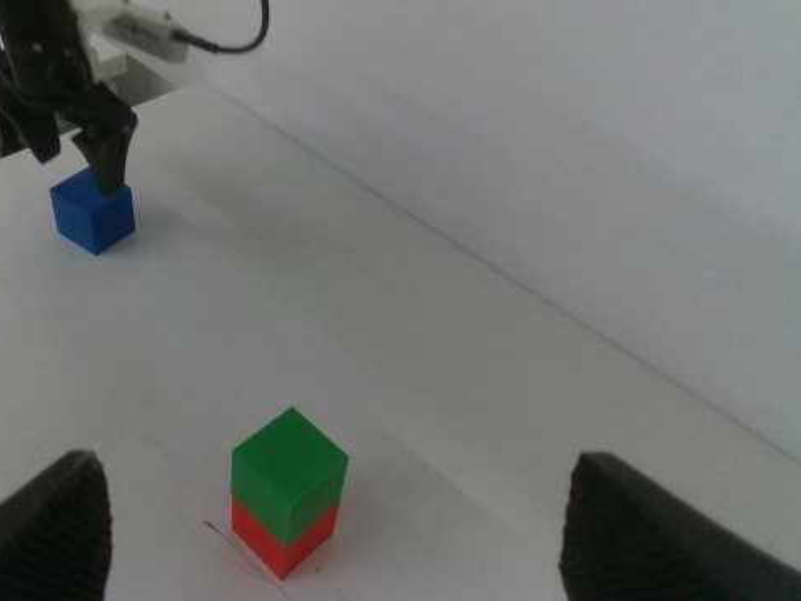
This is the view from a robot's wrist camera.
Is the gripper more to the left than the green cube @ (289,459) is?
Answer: No.
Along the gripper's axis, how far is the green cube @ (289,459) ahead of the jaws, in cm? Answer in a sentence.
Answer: Only counting the approach direction, the green cube @ (289,459) is forward of the fingertip plane by 27.0 cm.
